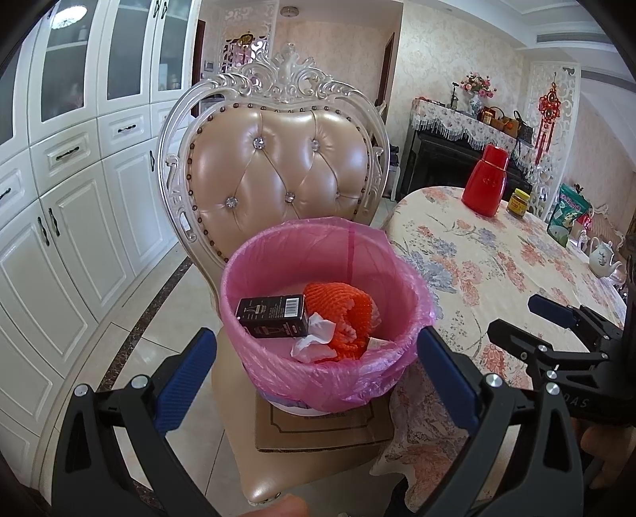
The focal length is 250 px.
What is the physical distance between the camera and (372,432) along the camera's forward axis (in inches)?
12.77

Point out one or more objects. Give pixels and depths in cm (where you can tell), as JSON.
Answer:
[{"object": "red flask", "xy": [487, 181], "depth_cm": 61.5}, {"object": "pink liner", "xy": [318, 358]}, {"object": "teapot", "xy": [602, 259]}, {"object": "cardboard sheet", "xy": [322, 430], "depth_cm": 32.6}, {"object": "floral cloth", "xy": [497, 278], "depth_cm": 39.6}, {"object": "orange foam net", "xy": [342, 322]}]

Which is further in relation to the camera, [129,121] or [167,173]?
[129,121]

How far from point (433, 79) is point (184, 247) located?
293.1 centimetres

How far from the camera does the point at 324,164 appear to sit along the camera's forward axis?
50.7 cm

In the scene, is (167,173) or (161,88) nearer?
(167,173)

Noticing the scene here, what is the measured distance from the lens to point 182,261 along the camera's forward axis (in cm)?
144.1

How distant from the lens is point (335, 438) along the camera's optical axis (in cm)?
31.6

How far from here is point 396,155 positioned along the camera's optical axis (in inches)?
90.12

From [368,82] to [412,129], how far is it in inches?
65.49

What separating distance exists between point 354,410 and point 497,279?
37.1 cm

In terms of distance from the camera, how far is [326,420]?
33.8 centimetres

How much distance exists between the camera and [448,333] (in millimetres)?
283

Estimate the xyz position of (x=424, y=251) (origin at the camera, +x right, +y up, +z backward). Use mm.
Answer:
(205, 20, -434)

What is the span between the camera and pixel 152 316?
42.55 inches

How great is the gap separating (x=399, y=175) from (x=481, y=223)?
2.10 meters

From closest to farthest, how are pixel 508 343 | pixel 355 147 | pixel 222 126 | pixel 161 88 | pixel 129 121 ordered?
pixel 508 343 → pixel 222 126 → pixel 355 147 → pixel 129 121 → pixel 161 88

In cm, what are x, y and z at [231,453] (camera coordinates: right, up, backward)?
(-29.7, -66.7, -62.2)
